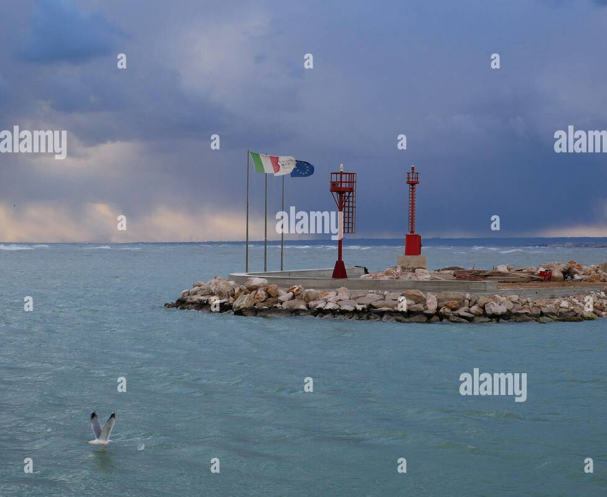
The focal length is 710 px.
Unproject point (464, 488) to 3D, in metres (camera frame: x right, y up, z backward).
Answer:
(2.19, -3.27, -9.67)

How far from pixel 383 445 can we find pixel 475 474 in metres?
1.85

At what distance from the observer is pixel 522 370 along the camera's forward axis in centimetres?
1893

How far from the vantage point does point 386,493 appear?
9.45 meters

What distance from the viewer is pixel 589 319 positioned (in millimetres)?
30241

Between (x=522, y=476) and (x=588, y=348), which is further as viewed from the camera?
(x=588, y=348)

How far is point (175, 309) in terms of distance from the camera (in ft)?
116

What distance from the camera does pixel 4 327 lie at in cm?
2996

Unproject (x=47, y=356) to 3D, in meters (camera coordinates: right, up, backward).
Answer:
(-7.94, -3.36, -22.17)

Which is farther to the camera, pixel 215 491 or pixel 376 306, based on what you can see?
pixel 376 306

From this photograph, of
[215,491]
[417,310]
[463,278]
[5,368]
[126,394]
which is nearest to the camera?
[215,491]

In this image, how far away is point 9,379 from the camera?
18295mm

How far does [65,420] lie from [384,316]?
17.5 m

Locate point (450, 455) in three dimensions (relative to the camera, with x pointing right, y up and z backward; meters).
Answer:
(2.32, -3.27, -11.22)

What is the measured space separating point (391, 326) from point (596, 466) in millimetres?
17385

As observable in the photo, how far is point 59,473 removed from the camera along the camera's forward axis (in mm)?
10285

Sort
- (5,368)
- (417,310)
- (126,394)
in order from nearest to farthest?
(126,394) < (5,368) < (417,310)

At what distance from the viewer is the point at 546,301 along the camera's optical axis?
1216 inches

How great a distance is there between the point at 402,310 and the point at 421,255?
1226 cm

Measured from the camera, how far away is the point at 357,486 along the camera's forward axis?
31.8 feet

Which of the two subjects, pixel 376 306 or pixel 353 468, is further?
pixel 376 306

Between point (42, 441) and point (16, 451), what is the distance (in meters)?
0.61

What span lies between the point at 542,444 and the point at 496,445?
0.76 m
